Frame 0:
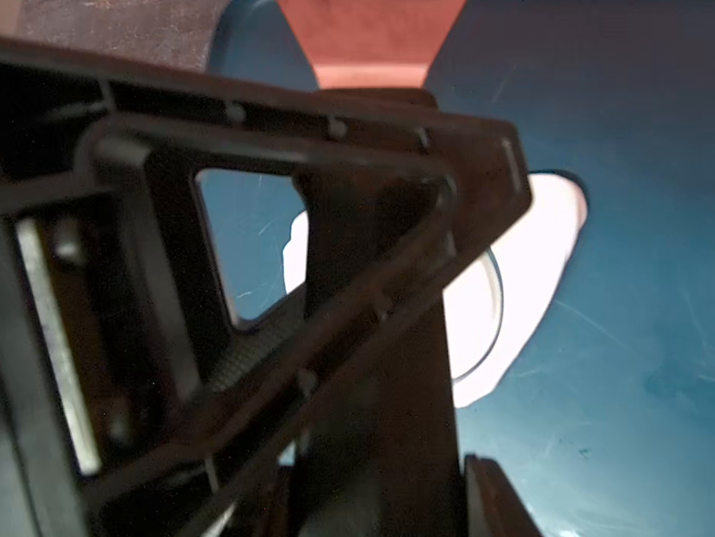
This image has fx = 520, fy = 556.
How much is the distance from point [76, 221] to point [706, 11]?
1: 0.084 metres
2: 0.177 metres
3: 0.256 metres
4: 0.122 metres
3: 0.256 metres

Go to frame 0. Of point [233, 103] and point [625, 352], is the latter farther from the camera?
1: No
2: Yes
2: Yes

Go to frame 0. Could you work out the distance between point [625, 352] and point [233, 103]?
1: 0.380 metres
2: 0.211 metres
2: 0.211 metres

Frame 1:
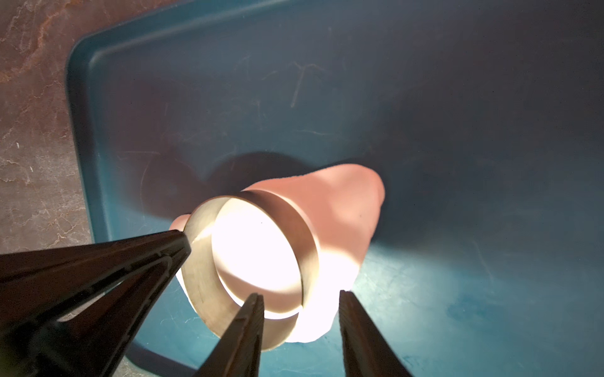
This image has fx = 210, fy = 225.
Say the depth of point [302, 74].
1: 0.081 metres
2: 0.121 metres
2: 0.121 metres

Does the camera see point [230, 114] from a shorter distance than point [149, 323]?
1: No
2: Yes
2: Yes

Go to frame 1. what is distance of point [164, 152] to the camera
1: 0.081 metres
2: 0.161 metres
2: 0.161 metres

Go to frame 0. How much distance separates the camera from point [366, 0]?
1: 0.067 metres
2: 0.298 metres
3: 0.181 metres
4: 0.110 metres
4: 0.110 metres

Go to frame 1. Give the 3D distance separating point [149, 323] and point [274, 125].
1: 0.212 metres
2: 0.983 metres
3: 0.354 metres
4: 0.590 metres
1: 0.212 metres

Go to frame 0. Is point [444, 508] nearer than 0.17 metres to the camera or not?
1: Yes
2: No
1: Yes

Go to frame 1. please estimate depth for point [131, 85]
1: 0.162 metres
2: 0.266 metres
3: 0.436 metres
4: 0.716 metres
1: 0.162 metres

